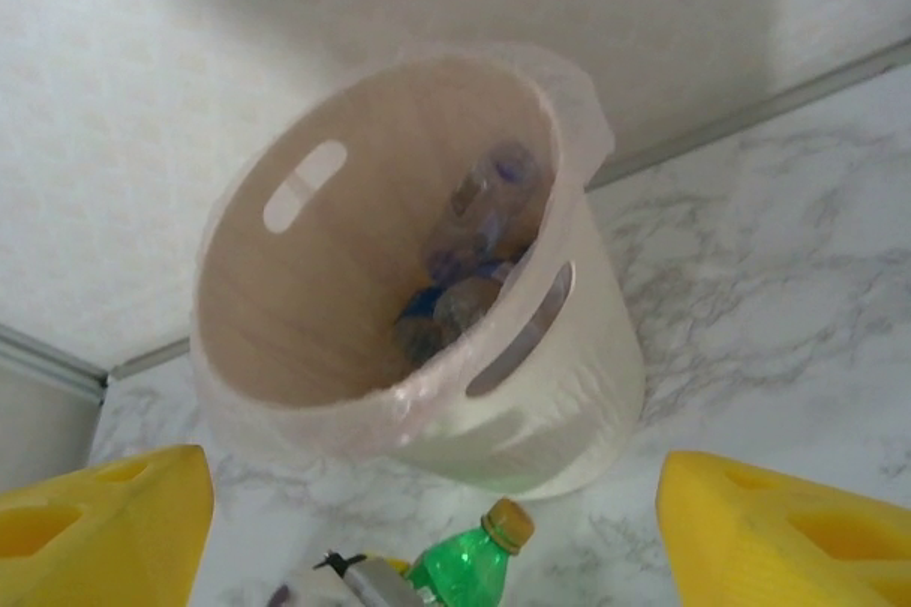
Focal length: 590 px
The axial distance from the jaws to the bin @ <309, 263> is 14.4 inches.
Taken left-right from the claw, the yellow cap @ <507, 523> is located 1.9 inches right.
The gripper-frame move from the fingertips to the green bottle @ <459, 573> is 0.6 inches right, 11.0 inches down and 7.6 inches forward.
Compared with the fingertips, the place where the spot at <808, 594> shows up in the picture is lower.
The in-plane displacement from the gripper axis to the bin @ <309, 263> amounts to 4.1 inches left and 5.5 inches down.
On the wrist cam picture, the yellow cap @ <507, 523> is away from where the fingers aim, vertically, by 10.0 inches down.
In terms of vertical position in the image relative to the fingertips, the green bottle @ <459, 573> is further down.
